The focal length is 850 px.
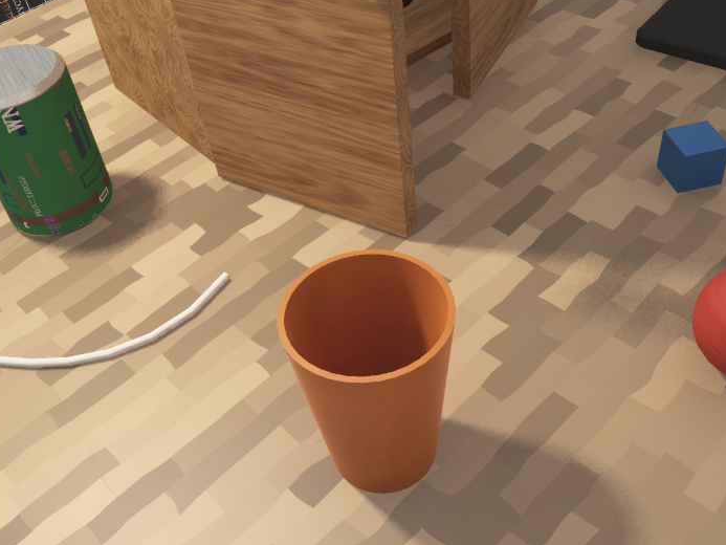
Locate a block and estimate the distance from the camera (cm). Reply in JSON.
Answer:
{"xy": [693, 156], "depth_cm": 52.9}

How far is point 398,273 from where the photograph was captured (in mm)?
388

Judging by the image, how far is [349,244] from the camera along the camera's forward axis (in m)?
0.544

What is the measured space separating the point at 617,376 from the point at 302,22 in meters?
0.256

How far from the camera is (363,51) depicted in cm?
45.6

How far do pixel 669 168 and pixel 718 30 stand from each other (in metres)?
0.176

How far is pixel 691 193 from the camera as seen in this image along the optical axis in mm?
548

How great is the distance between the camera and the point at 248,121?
0.545 m

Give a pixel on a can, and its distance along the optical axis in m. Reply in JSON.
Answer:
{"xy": [33, 138], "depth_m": 0.521}

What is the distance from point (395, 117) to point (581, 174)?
6.37 inches

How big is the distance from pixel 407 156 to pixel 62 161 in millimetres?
224

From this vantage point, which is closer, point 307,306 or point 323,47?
point 307,306

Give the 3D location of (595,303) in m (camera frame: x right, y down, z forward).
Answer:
(0.134, 0.018, 0.489)

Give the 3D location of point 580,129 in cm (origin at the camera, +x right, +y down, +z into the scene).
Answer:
(15.5, -10.2, 60.6)

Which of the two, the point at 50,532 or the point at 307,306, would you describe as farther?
the point at 50,532

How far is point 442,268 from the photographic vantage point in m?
0.520

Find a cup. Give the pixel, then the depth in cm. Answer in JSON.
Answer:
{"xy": [372, 336], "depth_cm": 41.7}

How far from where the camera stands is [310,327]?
39.2 centimetres

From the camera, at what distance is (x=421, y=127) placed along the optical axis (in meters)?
0.627
